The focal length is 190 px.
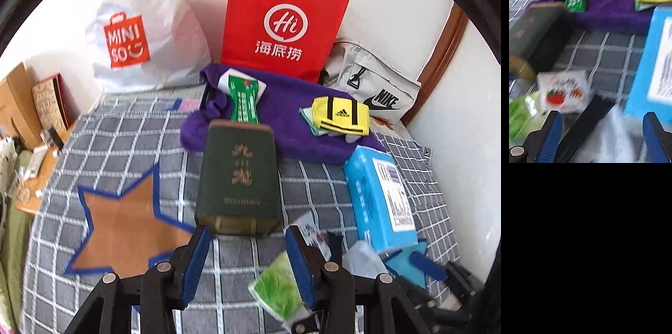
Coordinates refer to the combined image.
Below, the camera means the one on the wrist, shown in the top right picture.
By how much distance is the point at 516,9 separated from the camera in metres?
0.433

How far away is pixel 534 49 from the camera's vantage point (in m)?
0.239

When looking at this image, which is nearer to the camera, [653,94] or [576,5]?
[653,94]

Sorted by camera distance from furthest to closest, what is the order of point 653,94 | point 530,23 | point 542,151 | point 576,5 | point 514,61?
point 576,5 → point 530,23 → point 514,61 → point 653,94 → point 542,151

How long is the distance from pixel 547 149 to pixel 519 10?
430 mm

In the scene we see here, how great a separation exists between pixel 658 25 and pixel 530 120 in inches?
7.49

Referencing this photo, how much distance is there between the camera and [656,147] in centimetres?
8.7

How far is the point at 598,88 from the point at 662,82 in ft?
0.323

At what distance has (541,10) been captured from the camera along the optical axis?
0.919ft

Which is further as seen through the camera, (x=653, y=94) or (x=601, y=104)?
(x=601, y=104)

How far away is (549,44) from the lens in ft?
0.871

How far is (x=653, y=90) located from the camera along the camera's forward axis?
0.162 meters

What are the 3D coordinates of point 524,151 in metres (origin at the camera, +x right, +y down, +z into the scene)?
(-0.030, 0.032, 0.078)

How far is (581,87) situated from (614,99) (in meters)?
0.045

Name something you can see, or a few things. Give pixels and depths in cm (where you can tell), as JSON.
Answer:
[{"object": "black strip", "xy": [583, 135], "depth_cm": 21.2}, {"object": "white cloth", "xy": [613, 153], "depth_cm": 19.1}, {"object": "purple towel", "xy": [613, 10]}, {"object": "dark green box", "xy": [534, 37], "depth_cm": 24.2}, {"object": "strawberry sachet", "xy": [565, 92], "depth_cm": 22.9}]

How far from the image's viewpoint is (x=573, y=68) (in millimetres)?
275

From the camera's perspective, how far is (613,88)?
0.239m

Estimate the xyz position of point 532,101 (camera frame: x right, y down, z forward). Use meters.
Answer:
(-0.073, 0.026, 0.228)
